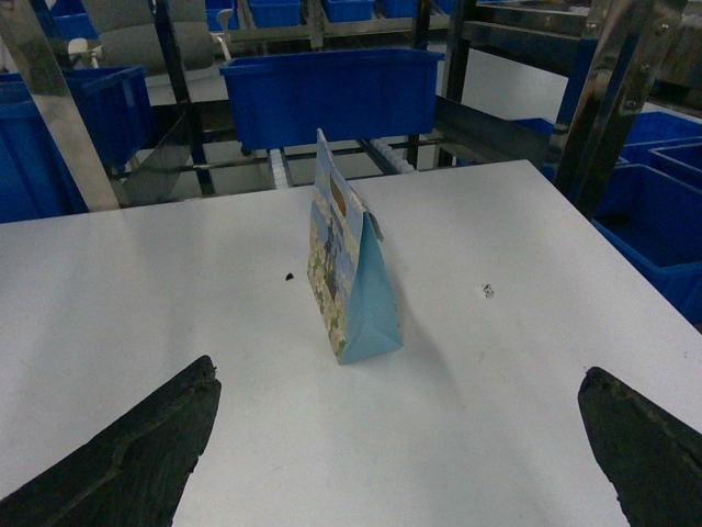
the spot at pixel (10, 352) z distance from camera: 15.2in
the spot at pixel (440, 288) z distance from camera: 17.1in
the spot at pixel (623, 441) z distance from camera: 3.4in
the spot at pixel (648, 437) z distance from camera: 3.1in
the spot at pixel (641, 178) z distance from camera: 45.8in
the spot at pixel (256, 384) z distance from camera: 14.0in
